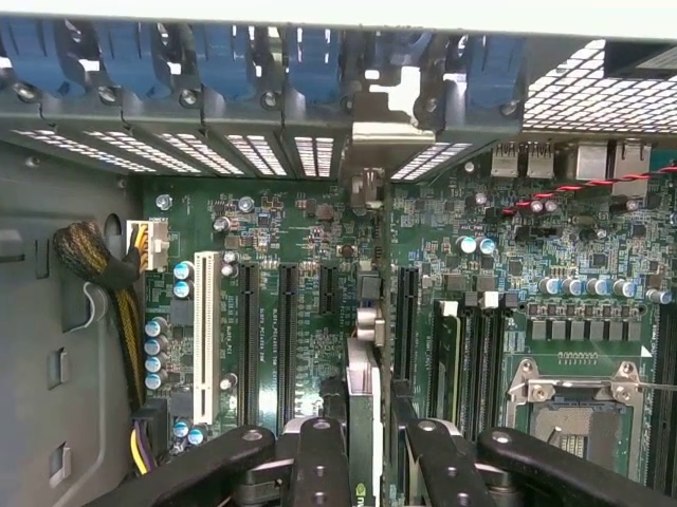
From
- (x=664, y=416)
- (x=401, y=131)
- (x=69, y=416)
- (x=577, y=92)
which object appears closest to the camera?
(x=401, y=131)

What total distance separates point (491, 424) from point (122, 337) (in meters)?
0.196

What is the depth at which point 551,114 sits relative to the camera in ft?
0.517

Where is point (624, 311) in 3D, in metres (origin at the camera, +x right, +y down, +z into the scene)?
(0.154, 0.028, 0.221)

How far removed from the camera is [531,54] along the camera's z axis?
3.72 inches

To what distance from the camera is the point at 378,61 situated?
4.02 inches

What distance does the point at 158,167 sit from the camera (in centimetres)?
18.5

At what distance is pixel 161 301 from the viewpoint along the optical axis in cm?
21.5

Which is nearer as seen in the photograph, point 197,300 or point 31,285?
point 31,285

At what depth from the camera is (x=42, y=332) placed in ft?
0.489

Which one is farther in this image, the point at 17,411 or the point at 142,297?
the point at 142,297

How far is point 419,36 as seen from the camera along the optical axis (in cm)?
9.2

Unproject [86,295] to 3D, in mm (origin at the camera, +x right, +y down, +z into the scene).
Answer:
(-105, 15, 173)

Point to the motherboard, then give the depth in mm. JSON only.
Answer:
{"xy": [318, 243], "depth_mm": 216}

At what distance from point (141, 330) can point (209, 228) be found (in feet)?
0.203

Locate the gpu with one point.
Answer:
(360,380)

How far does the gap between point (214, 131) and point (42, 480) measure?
0.143 meters

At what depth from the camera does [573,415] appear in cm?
22.3

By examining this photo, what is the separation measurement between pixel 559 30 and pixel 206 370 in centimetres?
19.6
